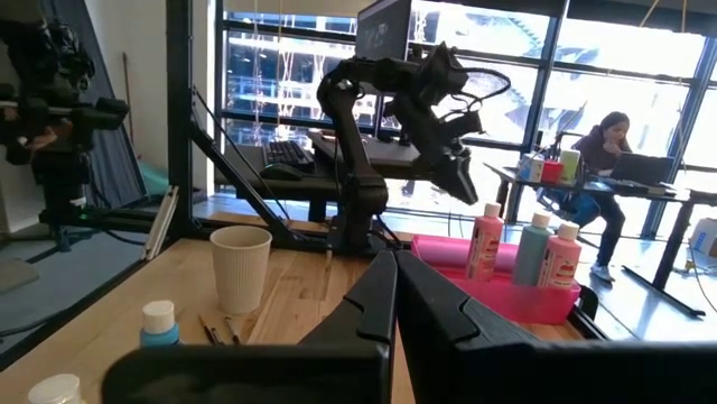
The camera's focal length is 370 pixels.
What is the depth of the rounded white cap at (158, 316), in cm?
33.5
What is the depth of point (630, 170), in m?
2.40
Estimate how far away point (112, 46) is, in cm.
309.5
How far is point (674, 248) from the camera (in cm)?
260.7
